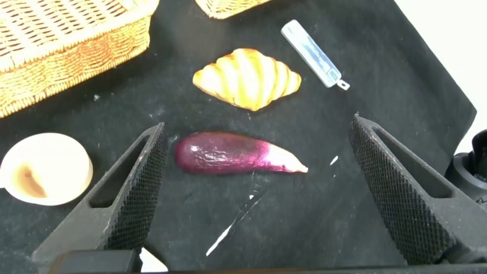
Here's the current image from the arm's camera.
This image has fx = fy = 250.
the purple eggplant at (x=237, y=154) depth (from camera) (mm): 264
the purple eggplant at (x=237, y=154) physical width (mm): 40
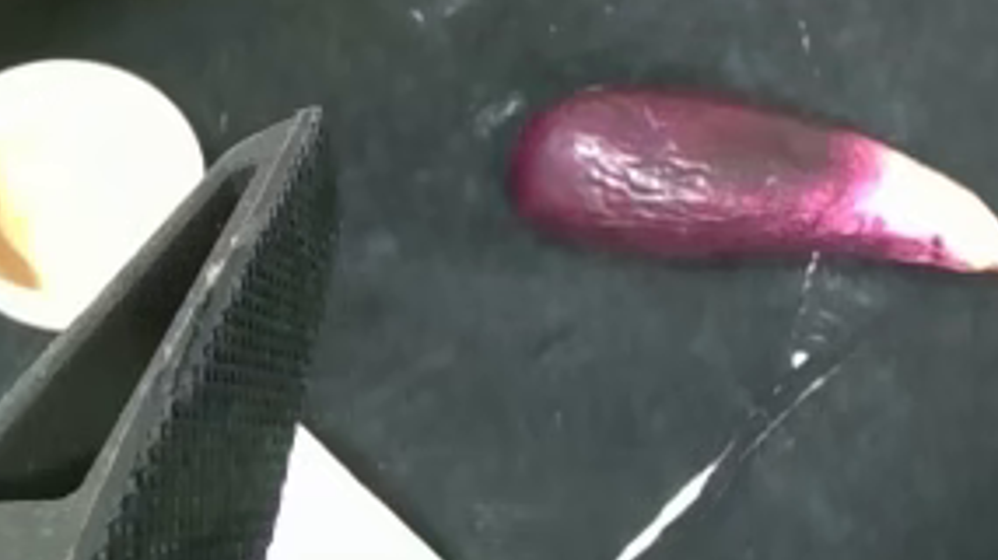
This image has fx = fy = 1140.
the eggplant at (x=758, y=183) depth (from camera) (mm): 306
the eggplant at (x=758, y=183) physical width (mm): 40
